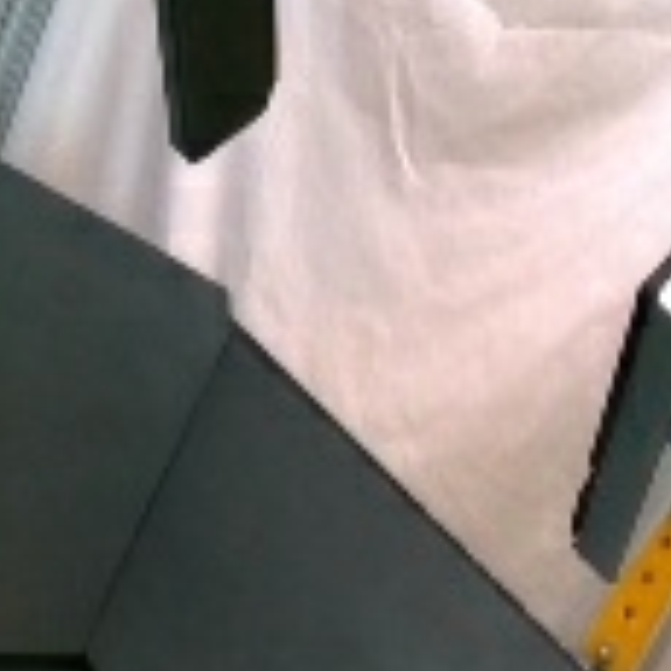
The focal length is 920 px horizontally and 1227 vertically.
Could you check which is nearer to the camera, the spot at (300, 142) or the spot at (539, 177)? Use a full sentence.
Between the spot at (300, 142) and the spot at (539, 177), the one that comes first in depth is the spot at (539, 177).
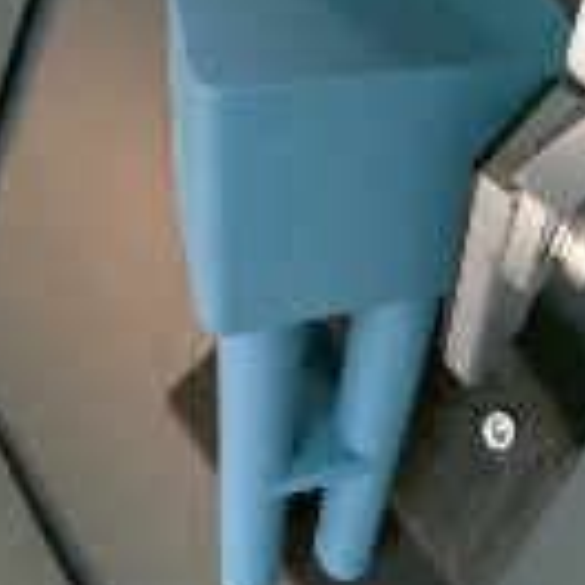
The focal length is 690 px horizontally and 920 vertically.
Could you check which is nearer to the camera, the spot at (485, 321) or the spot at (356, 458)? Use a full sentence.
Between the spot at (485, 321) and the spot at (356, 458), the one that comes first in depth is the spot at (485, 321).
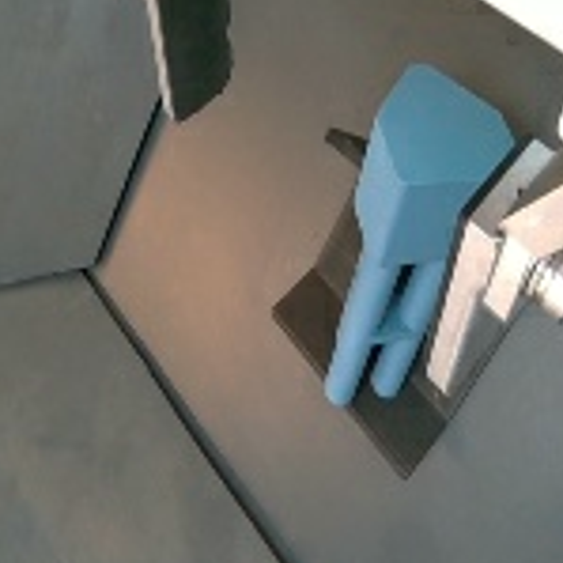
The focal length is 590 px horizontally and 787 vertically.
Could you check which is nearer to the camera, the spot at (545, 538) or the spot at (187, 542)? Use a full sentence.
Between the spot at (545, 538) and the spot at (187, 542), the one that comes first in depth is the spot at (545, 538).
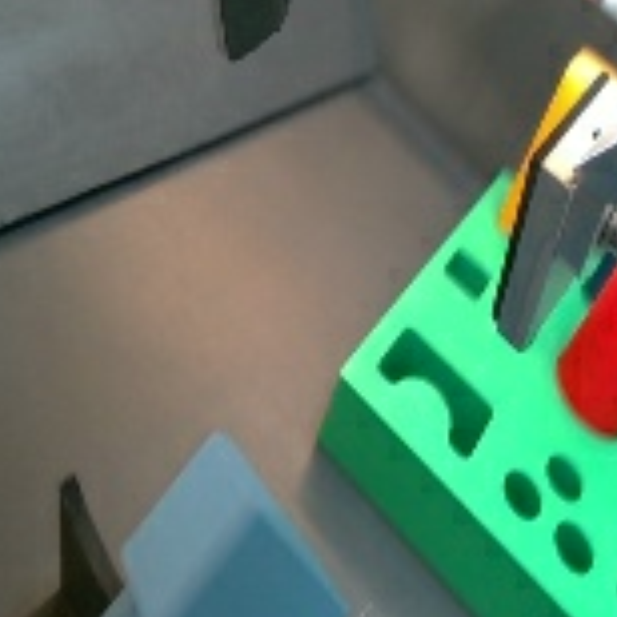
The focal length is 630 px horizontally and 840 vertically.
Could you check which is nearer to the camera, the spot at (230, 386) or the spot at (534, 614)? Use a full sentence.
Between the spot at (230, 386) and the spot at (534, 614), the one that comes first in depth is the spot at (534, 614).
